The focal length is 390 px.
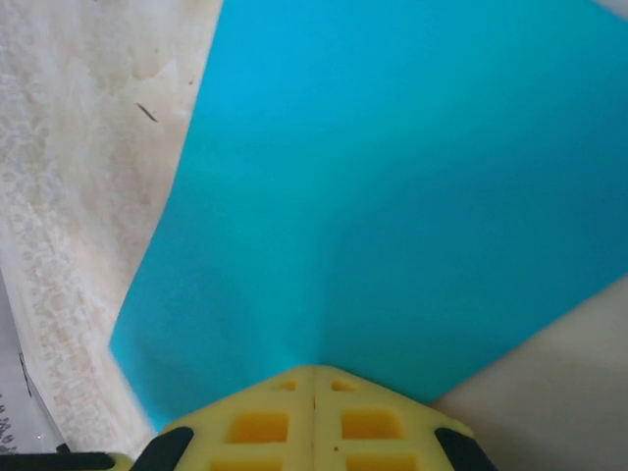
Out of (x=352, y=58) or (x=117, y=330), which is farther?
(x=117, y=330)

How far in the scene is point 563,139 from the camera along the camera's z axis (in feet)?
0.170

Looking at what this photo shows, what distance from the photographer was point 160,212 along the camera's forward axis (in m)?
0.139

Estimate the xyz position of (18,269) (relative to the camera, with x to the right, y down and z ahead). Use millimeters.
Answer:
(-310, 31, 399)

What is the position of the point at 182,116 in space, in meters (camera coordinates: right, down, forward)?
(-0.040, -0.037, 0.115)

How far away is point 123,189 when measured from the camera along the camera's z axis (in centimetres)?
15.8

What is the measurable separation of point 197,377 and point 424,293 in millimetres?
107

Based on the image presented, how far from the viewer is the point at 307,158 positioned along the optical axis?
3.39 inches

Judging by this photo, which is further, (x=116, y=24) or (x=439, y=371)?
(x=116, y=24)

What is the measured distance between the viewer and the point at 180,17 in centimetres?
10.6

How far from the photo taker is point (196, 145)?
0.113m

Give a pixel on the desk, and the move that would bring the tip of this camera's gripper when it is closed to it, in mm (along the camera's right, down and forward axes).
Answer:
[68, 196], offset (-139, -59, 122)

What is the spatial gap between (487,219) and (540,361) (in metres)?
0.024

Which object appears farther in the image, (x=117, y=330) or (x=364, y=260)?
(x=117, y=330)

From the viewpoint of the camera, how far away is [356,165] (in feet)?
0.255

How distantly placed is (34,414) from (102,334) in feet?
1.662

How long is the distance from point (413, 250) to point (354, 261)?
0.048 ft

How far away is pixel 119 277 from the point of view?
0.608 feet
